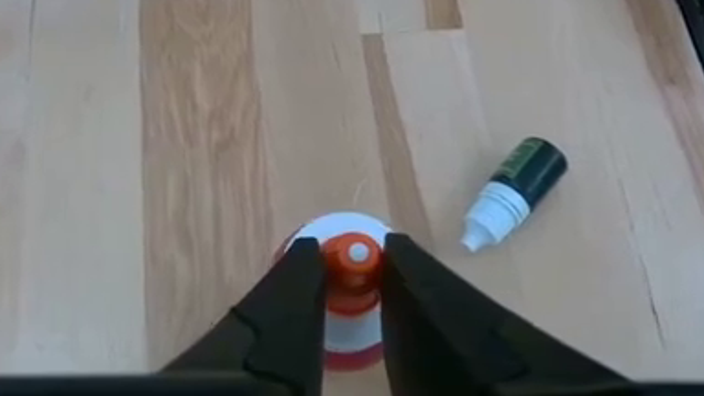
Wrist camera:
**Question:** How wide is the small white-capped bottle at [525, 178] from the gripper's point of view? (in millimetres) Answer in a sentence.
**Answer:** The width of the small white-capped bottle at [525, 178] is 17 millimetres.

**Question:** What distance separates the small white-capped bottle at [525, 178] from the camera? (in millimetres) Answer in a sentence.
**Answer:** The estimated depth of the small white-capped bottle at [525, 178] from the camera is 208 millimetres.

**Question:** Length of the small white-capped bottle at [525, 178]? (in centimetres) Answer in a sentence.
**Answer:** In real life, the small white-capped bottle at [525, 178] is about 4.8 centimetres long.

